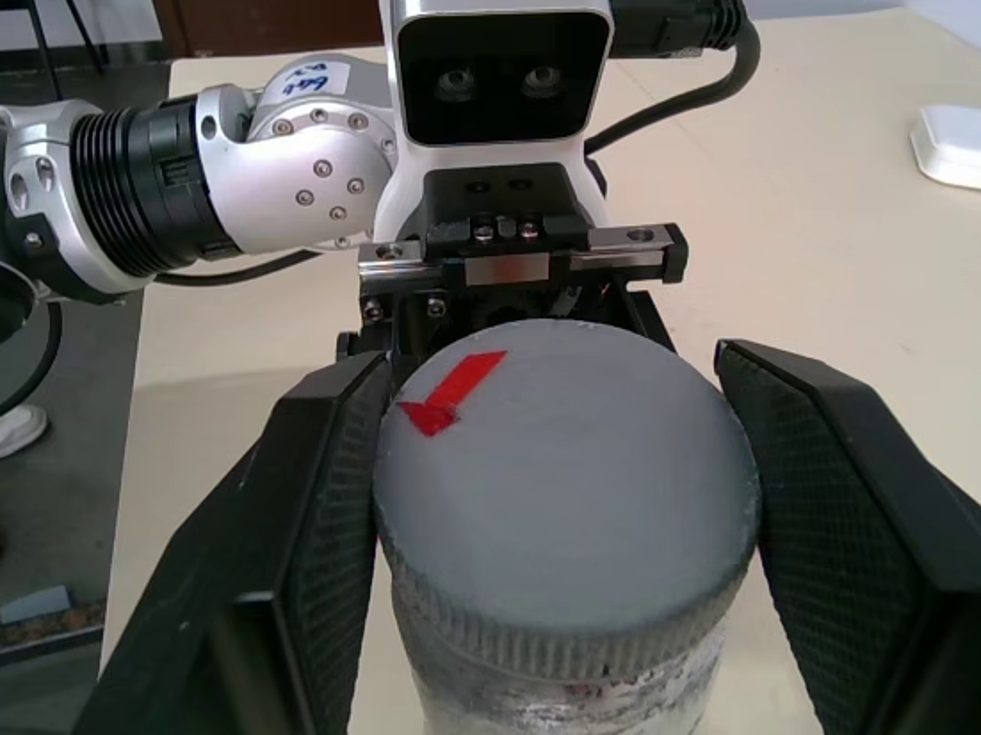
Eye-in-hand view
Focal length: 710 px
[INFO] the grey lid real width: 4.5 cm.
[INFO] range to the white case near (965, 161): 55.7 cm.
